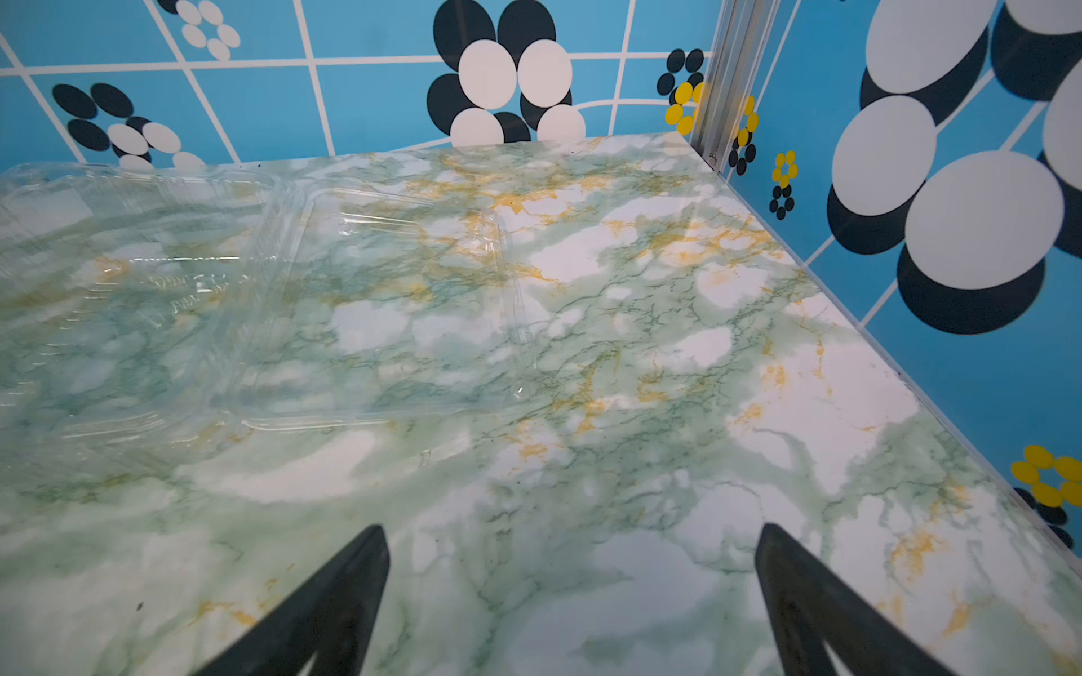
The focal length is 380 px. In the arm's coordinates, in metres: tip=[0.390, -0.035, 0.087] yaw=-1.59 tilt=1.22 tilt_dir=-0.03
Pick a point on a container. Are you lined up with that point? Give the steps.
Container: pixel (385, 329)
Going straight down, the gripper lands at: (554, 606)
Gap right in the picture ~ -0.108 m
Gap up in the picture ~ 0.131 m
Picture right, in the arm's axes = (cos(yaw), sin(yaw)) = (cos(-1.59), sin(-1.59)) = (-0.019, -1.000)
Picture up, in the arm's axes = (-sin(yaw), cos(yaw)) = (1.000, -0.019)
Move = gap right * picture right + gap up * picture up = -0.108 * (-0.019, -1.000) + 0.131 * (1.000, -0.019) = (0.133, 0.106) m
Goal = tip + move = (0.390, -0.035) + (0.133, 0.106) = (0.523, 0.071) m
Length of the move = sqrt(0.133**2 + 0.106**2) = 0.170 m
Lined up (within 0.02 m)? 0.170 >= 0.02, so no
